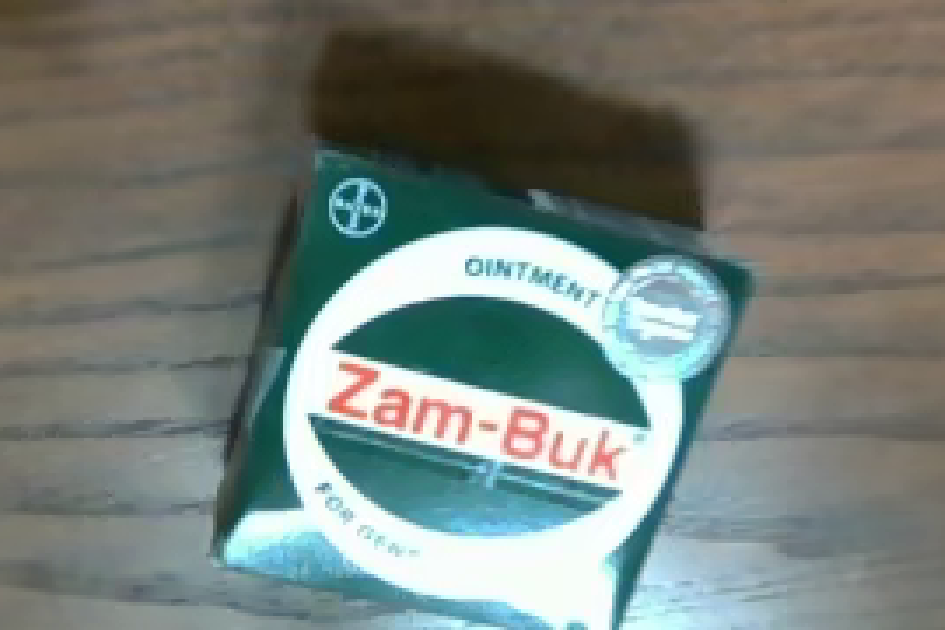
Prompt: Report the depth value at the box. Round it.
Response: 6 inches.

Prompt: Determine whether the box is narrower than 5 inches.
Response: Yes.

